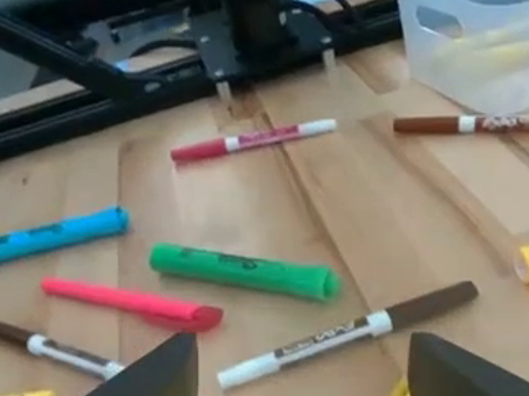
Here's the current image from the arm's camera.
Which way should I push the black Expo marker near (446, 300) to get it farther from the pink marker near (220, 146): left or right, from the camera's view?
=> Right.
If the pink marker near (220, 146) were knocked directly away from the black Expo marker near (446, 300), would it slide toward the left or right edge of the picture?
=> Left.
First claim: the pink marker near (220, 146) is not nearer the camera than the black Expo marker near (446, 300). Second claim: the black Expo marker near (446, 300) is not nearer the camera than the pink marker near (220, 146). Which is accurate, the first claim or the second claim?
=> The first claim.
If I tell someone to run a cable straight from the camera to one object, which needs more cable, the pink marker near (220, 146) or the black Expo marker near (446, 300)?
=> The pink marker.
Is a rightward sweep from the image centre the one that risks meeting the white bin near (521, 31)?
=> Yes.
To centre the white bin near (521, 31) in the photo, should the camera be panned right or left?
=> Right.
